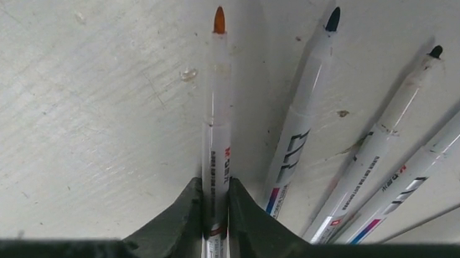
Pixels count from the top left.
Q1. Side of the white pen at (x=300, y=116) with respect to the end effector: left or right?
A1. right

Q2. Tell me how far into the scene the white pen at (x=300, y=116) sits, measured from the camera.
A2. around 118 mm

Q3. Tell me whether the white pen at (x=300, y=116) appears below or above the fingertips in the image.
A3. above

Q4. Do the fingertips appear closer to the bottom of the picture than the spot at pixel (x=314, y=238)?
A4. no

